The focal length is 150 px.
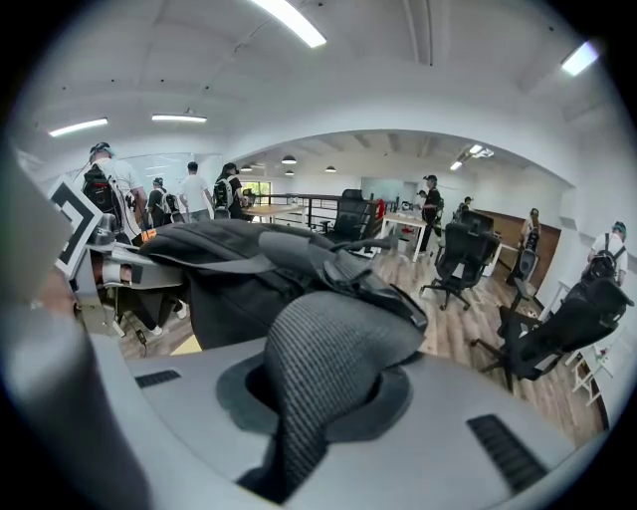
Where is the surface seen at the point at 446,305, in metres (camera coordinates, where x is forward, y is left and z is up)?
(1.411, -1.460, -0.566)

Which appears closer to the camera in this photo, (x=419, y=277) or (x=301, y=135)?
(x=419, y=277)

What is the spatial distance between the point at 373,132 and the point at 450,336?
2.99m

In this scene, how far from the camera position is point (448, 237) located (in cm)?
122.0

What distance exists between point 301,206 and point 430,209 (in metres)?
2.62

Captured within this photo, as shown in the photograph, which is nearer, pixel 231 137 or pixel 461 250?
pixel 461 250

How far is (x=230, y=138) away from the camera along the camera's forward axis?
338.0 centimetres

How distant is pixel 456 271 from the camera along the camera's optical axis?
1250 mm

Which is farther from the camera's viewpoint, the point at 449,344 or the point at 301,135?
the point at 301,135

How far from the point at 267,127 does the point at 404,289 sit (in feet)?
13.98

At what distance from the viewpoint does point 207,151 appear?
322.1 centimetres

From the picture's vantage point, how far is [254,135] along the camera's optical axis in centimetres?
296.5

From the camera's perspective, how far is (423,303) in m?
1.57

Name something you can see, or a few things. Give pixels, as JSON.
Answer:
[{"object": "mesh-padded strap", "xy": [318, 370]}]

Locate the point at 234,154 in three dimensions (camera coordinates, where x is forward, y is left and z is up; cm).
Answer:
(347.6, 251.1, 294.3)

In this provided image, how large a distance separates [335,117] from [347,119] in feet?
0.79

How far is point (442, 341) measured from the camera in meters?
1.07

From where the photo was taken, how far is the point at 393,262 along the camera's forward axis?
100.67 inches
